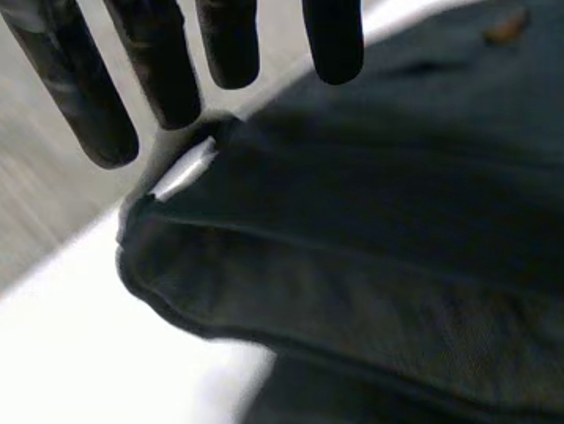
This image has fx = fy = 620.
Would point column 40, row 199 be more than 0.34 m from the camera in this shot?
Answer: yes
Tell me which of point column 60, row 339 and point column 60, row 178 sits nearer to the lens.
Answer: point column 60, row 339
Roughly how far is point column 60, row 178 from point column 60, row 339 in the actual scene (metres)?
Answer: 0.213 m
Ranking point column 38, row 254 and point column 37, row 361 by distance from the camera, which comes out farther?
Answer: point column 38, row 254
